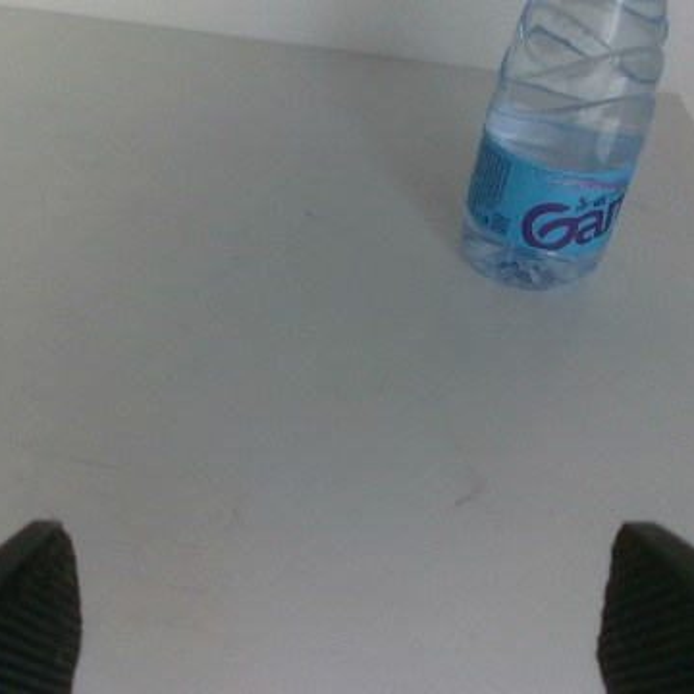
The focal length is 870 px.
sideways alignment to the bottle at pixel (573, 105):
right: 0.100 m
the bottle at pixel (573, 105) along-axis offset from the gripper tips:
0.258 m
Up/down (gripper camera) from the tool axis to the bottle at pixel (573, 105):
up
